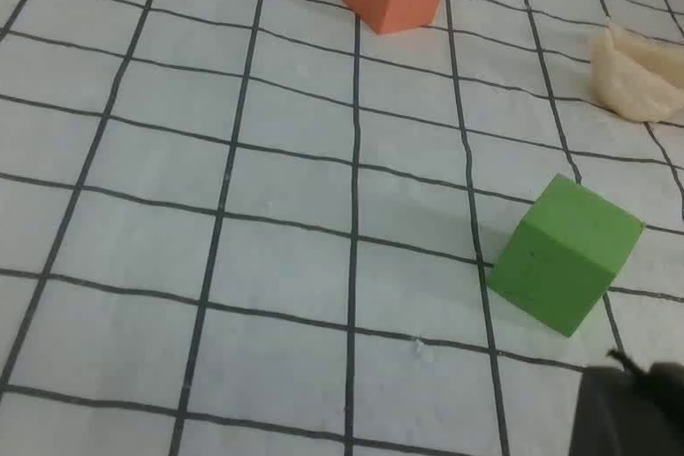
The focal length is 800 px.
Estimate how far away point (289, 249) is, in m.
0.28
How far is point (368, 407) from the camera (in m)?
0.24
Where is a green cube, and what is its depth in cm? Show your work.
Pixel: (564, 253)
Endpoints: (526, 312), (601, 196)
Apparent size = √((601 − 526)² + (312 − 196)²) = 138 px
Real size ≈ 4.8 cm
Distance from the camera = focal length × real size ÷ apparent size = 800 × 4.8 ÷ 138 = 27.8 cm
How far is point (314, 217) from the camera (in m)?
0.29
